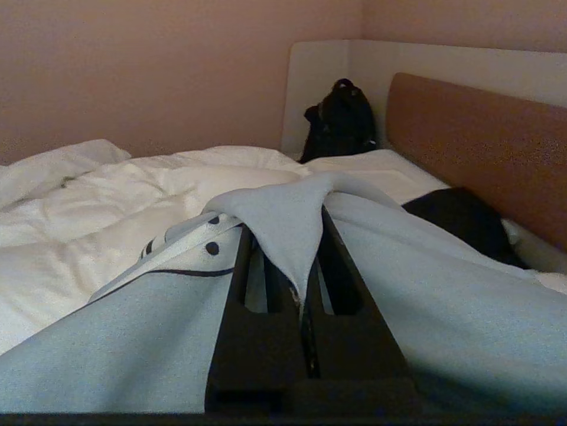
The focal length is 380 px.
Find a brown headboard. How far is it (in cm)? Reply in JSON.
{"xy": [517, 159], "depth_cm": 101.5}
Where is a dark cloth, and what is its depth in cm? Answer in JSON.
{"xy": [461, 218], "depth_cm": 110.1}
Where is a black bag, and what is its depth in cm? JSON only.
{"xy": [342, 122], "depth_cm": 175.5}
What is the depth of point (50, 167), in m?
1.327
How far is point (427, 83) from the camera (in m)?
1.390
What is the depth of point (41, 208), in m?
1.216
